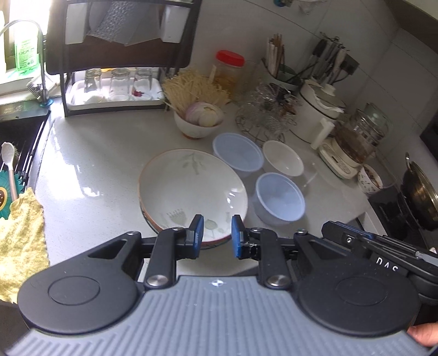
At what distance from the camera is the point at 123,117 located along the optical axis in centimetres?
47.0

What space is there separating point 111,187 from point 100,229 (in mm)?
87

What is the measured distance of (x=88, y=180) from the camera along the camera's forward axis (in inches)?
13.04

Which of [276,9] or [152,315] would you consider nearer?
[152,315]

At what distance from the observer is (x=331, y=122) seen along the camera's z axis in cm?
62.4

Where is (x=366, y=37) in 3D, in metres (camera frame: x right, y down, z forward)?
(0.769, -0.700, 0.680)

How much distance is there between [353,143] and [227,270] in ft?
2.008

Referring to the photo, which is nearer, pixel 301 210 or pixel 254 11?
pixel 301 210

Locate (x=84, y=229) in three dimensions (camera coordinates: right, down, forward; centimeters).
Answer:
(-21.7, 9.1, 27.3)

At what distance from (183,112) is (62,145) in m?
0.290

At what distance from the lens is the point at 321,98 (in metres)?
0.586

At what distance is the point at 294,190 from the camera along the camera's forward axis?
44.3 cm

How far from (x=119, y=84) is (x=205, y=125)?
28.0 centimetres

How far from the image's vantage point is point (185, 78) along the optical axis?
446 mm

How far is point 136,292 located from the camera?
0.167 feet

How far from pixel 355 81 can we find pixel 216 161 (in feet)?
3.598

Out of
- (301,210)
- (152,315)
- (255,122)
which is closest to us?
(152,315)

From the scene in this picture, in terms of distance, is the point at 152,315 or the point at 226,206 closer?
the point at 152,315

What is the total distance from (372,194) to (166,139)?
750mm

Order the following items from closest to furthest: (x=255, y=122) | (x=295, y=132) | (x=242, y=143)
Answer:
1. (x=242, y=143)
2. (x=255, y=122)
3. (x=295, y=132)

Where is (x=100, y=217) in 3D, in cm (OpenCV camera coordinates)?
(-19.7, 7.5, 29.8)

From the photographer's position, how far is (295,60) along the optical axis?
0.722 m

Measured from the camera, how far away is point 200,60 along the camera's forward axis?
607 mm
